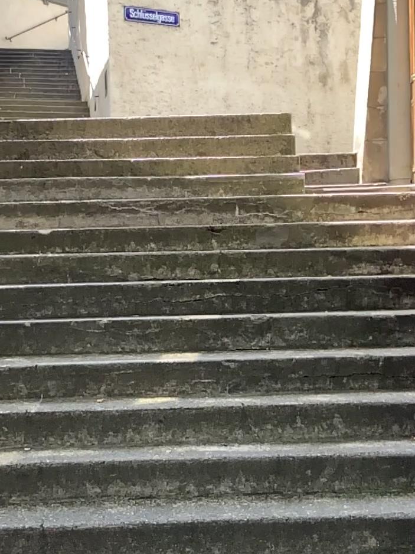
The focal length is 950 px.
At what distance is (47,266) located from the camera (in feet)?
16.3

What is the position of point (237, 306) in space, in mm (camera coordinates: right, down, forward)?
(146, 139, 4534)

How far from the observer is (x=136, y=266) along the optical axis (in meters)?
4.93

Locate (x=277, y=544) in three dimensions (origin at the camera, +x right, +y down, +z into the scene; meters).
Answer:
(0.24, 0.90, 3.14)

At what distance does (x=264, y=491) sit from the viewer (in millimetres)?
3396

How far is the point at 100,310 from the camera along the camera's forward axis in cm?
451

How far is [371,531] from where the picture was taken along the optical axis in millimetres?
3191

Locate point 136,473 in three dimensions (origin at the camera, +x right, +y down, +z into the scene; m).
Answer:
(-0.27, 0.73, 3.49)

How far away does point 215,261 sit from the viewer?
16.3ft

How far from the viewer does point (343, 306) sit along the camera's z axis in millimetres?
4524

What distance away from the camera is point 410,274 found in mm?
4742

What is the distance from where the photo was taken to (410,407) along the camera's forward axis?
3832 millimetres
